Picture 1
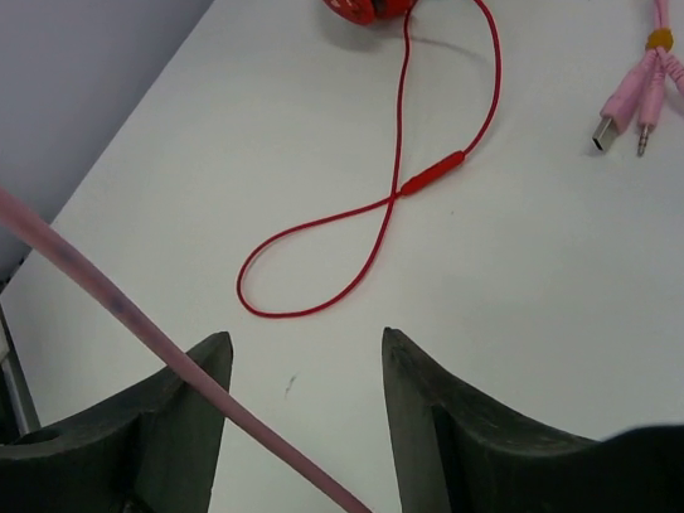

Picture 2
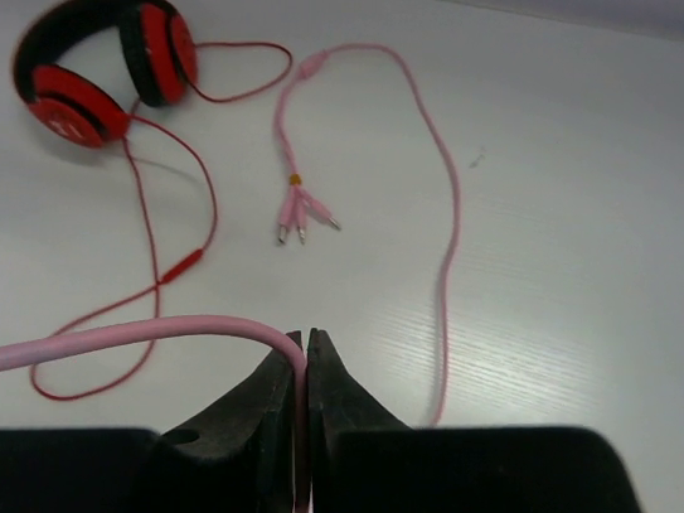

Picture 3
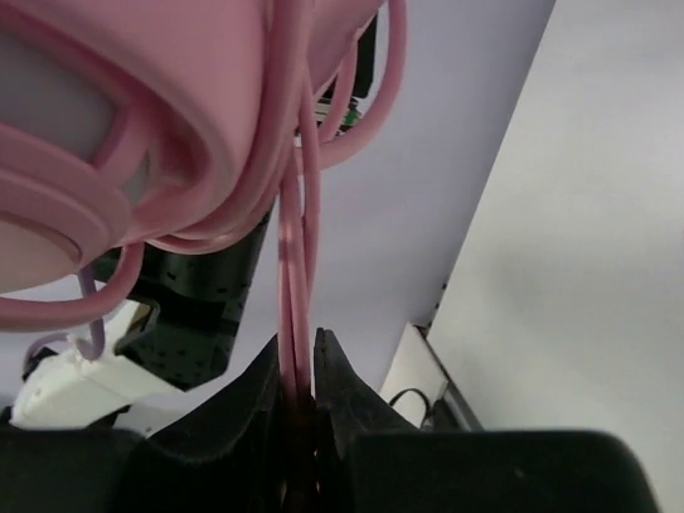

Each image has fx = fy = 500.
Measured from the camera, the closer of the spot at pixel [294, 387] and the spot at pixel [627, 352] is the spot at pixel [294, 387].
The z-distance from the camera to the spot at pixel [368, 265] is 71 cm.
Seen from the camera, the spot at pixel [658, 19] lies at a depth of 39 cm.
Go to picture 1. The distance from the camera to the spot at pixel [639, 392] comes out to 20 cm.
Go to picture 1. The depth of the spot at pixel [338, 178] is 34 cm.
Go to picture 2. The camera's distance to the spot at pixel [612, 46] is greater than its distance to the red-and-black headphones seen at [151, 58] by 8 cm.
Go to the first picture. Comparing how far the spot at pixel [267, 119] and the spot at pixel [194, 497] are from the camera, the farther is the spot at pixel [267, 119].
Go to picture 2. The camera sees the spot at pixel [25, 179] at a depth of 47 cm.
